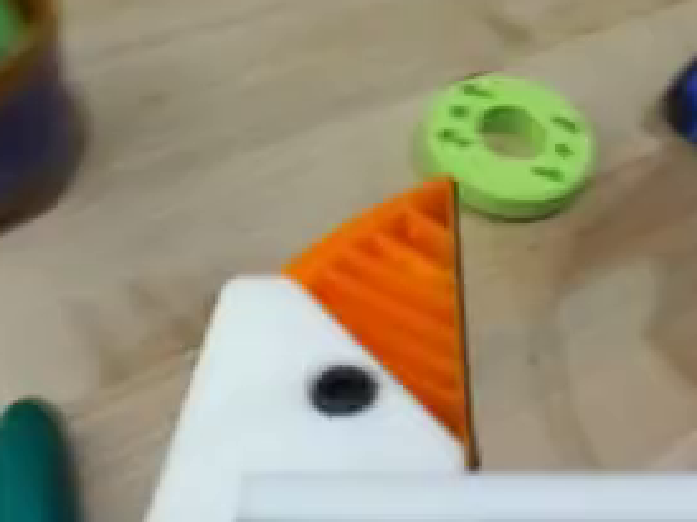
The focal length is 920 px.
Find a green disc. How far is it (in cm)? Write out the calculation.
Location: (505, 140)
Edge pixels: (430, 109), (581, 185)
Size in pixels = √((581 - 430)² + (185 - 109)²) = 169 px
Physical size ≈ 8.8 cm
Depth = focal length · physical size / size in pixels = 920 · 8.8 / 169 = 47.9 cm
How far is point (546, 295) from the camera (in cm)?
44.0
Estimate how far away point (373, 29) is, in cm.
54.7
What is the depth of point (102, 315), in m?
0.397
